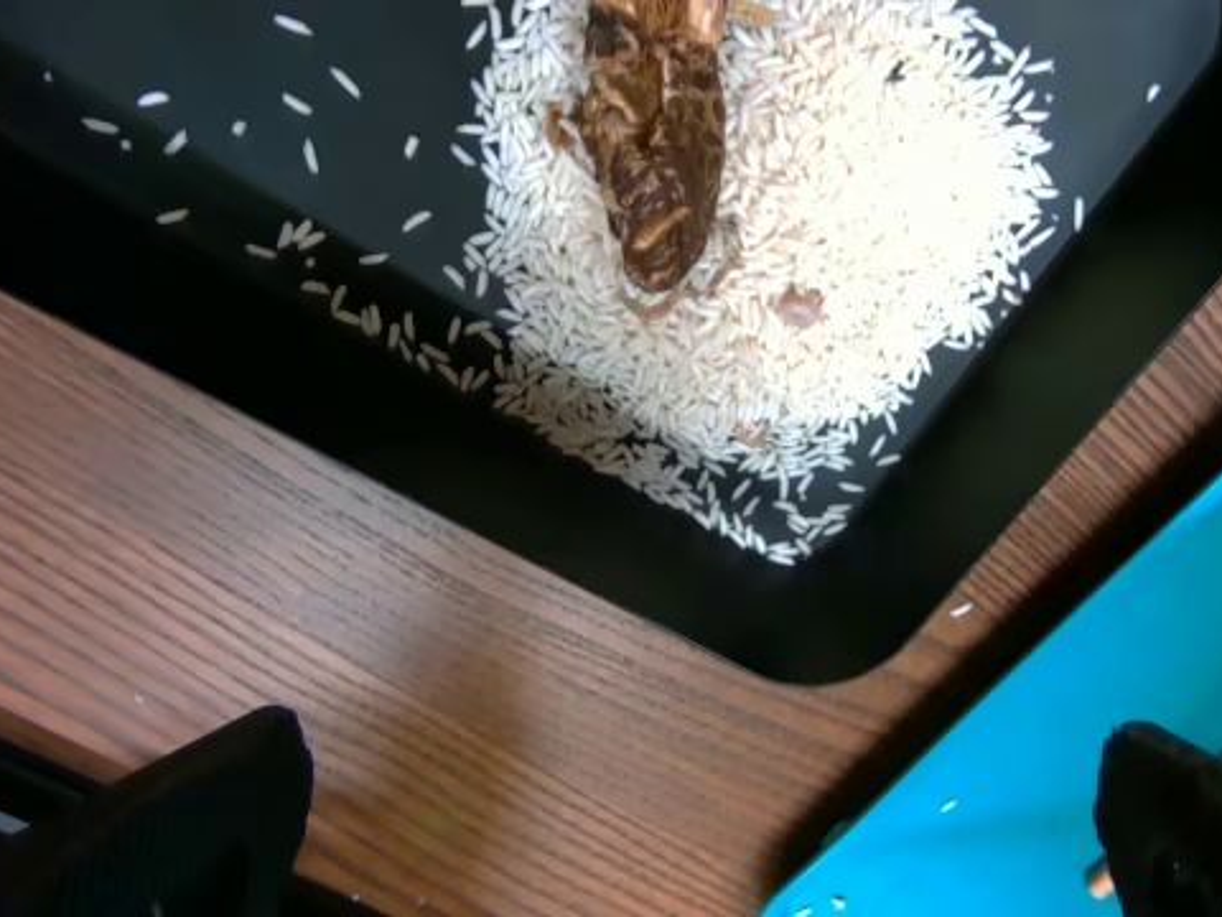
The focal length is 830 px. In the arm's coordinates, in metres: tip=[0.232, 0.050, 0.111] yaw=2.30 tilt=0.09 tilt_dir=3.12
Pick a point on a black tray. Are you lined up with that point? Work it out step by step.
Black tray: at (34, 212)
Going straight down, the gripper lands at: (676, 419)
Gap right in the picture ≈ -0.130 m
Gap up in the picture ≈ 0.049 m
Picture right, in the arm's axes = (cos(yaw), sin(yaw)) = (cos(2.30), sin(2.30)) = (-0.666, 0.746)
Picture up, in the arm's axes = (-sin(yaw), cos(yaw)) = (-0.746, -0.666)
Move = gap right · picture right + gap up · picture up = -0.130 · (-0.666, 0.746) + 0.049 · (-0.746, -0.666) = (0.050, -0.130) m
Target = tip + move = (0.232, 0.050) + (0.050, -0.130) = (0.282, -0.080) m
Distance to move = √(0.050² + (-0.130)²) = 0.139 m
Lined up (within 0.02 m)? 0.139 ≥ 0.02, so no
